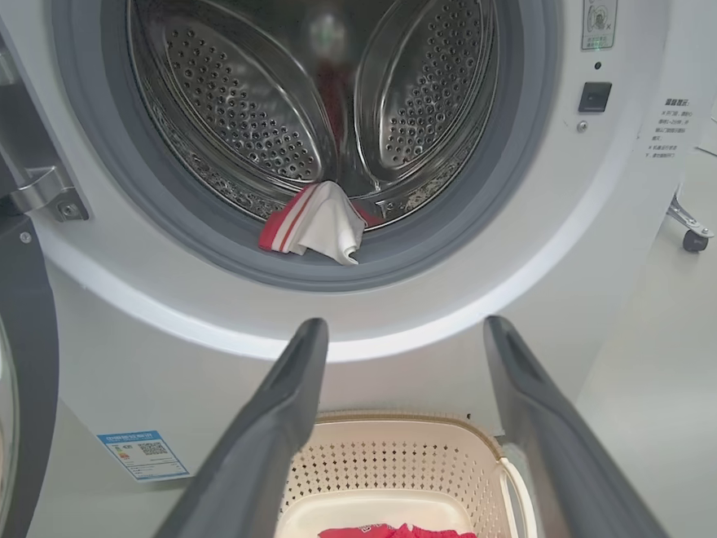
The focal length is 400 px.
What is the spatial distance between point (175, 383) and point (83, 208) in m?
0.204

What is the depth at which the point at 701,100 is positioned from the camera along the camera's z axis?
10.32 inches

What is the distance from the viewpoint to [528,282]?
366mm

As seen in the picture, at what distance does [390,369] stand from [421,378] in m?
0.039

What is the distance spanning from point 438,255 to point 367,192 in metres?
0.097

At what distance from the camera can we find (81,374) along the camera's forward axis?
42.6cm

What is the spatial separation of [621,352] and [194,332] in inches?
31.54

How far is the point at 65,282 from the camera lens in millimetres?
350

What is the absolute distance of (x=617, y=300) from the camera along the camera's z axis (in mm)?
382

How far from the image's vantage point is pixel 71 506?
1.538 feet

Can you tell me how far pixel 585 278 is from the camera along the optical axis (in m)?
0.362

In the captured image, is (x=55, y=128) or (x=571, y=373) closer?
(x=55, y=128)

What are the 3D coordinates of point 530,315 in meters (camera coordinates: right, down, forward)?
(0.174, 0.047, 0.387)

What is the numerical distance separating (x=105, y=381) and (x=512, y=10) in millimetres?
499

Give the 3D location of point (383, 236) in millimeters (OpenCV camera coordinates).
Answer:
(23, -29, 365)

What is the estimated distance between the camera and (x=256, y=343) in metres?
0.399

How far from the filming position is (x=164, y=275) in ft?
1.194

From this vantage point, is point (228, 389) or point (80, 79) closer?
point (80, 79)

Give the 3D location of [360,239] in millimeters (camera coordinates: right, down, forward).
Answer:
(3, -27, 365)

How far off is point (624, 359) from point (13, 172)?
3.058ft
